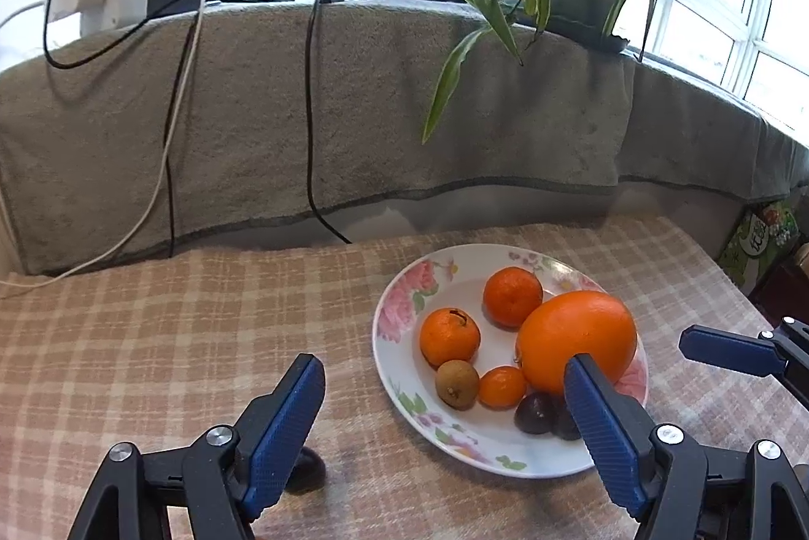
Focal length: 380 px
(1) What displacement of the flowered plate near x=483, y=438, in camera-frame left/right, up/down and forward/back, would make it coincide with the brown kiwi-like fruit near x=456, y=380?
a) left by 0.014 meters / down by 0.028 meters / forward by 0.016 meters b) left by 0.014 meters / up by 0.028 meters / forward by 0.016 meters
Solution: b
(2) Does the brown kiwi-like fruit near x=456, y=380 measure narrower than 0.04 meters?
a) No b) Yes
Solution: b
